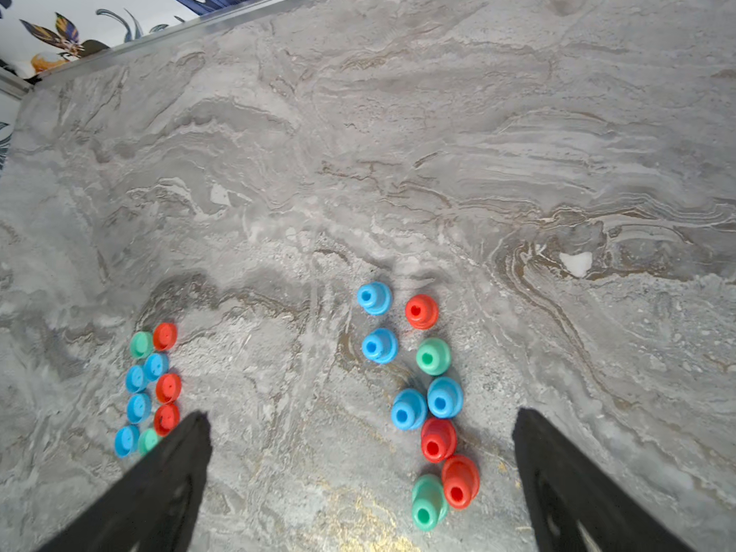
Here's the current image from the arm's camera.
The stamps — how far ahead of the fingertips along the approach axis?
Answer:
about 10.7 centimeters
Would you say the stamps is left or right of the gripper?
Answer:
right
